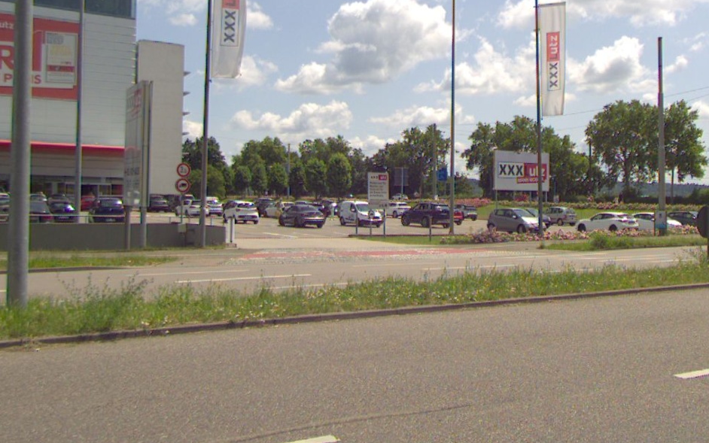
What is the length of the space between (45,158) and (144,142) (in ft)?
194

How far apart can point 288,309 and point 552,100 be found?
2871 centimetres

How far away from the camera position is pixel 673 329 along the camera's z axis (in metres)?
7.60

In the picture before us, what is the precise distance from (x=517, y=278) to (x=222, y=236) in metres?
19.0

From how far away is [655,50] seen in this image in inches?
1468

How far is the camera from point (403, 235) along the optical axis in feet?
108

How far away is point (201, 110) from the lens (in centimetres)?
2646

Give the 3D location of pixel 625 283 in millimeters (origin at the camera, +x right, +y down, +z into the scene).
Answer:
(3973, 882, 10765)

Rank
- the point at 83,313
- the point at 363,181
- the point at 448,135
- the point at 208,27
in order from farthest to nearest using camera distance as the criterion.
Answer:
the point at 448,135, the point at 363,181, the point at 208,27, the point at 83,313

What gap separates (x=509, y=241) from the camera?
29518mm

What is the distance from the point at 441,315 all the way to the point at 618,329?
6.28ft

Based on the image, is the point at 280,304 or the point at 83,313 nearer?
the point at 83,313

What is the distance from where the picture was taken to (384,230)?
36.8m

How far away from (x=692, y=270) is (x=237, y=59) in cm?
1910

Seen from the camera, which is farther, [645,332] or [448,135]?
[448,135]

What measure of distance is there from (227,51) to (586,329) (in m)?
21.5

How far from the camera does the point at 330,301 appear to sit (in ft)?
28.4

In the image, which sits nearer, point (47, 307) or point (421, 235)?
point (47, 307)

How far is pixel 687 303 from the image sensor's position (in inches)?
369

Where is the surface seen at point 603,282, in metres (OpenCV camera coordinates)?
(3.64, 0.85, 10.70)

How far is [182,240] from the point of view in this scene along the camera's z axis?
2716cm

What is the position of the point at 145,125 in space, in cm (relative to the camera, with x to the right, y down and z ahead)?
(-721, -323, 2589)

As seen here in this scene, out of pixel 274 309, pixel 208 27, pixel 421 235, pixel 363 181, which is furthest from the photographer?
pixel 363 181
